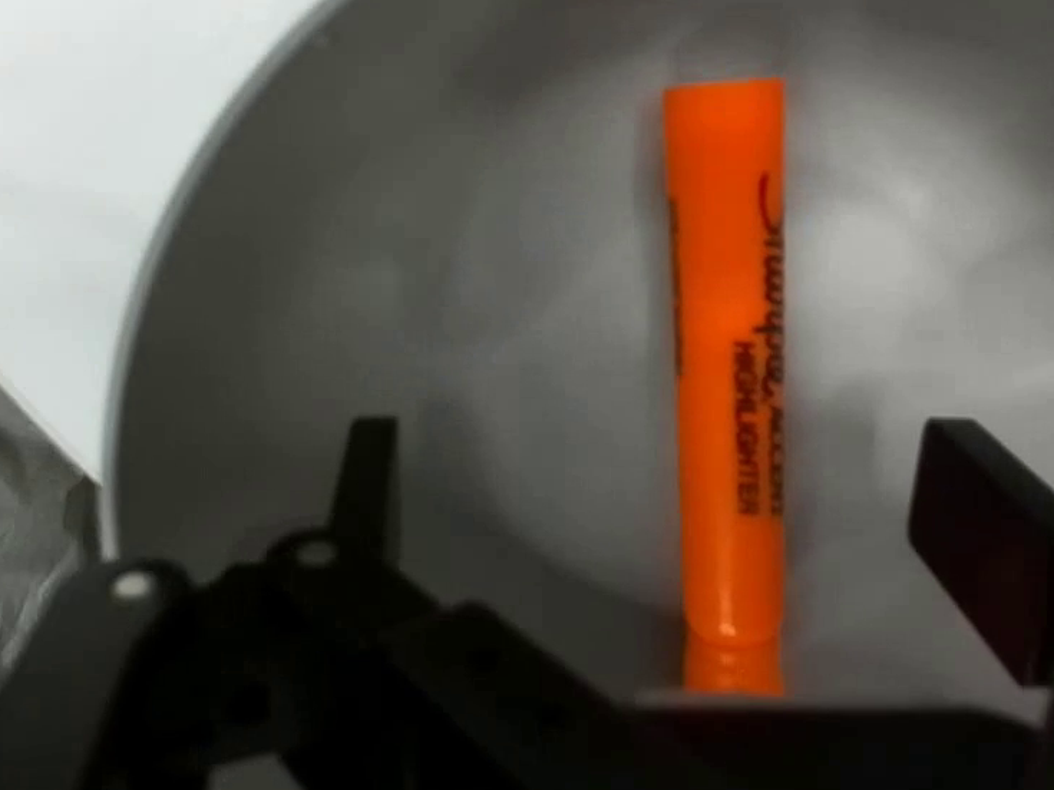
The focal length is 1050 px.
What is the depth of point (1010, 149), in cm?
16.0
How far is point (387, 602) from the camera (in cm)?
10.6
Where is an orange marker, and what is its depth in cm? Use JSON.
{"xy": [720, 113], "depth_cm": 14.3}
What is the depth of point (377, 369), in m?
0.171
